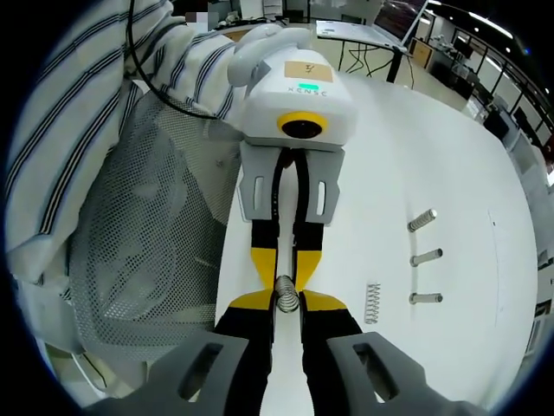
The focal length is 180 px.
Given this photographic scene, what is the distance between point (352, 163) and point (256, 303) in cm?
26.3

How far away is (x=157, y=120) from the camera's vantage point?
0.186 metres

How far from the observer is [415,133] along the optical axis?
31.9 centimetres

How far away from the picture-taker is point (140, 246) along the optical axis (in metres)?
0.157

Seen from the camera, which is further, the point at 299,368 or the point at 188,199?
the point at 188,199

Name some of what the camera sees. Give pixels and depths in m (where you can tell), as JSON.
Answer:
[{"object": "loose spring", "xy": [372, 303], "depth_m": 0.194}, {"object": "small spring", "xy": [286, 294], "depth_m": 0.117}, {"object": "mesh chair", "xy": [148, 261]}]

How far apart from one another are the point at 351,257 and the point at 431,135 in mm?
391

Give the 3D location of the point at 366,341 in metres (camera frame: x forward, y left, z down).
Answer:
(0.052, -0.031, 0.049)

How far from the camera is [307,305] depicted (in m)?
0.088

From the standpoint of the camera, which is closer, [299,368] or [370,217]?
[299,368]

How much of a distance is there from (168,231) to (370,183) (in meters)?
0.299

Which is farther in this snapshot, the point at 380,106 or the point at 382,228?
the point at 380,106

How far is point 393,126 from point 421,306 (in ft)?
1.179

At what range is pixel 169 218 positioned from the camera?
201mm

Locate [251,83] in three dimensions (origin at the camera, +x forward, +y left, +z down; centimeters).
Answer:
(9.1, 2.0, -7.8)

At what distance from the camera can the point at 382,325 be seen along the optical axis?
0.181 metres

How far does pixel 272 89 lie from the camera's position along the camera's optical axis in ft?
0.240

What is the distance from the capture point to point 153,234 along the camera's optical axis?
176 mm
